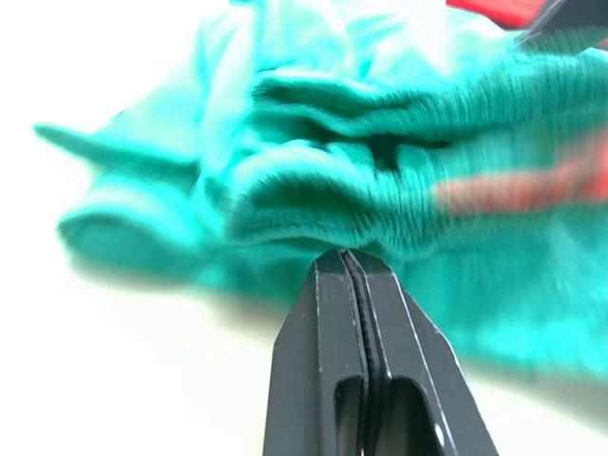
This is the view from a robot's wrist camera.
[INFO] depth to the surface at (347, 246) (cm): 9
[INFO] sensor-to-surface at (232, 285) distance (cm): 12
[INFO] the surface at (494, 344) range from camera (cm): 10
[INFO] the surface at (171, 83) vs the surface at (316, 167) closest: surface at (316, 167)
[INFO] range the surface at (316, 167) to the surface at (347, 246) (cm): 2
[INFO] the surface at (174, 230) z distance from camera (cm): 11
[INFO] point-to-point distance the surface at (494, 344)–the surface at (174, 230) (cm): 10
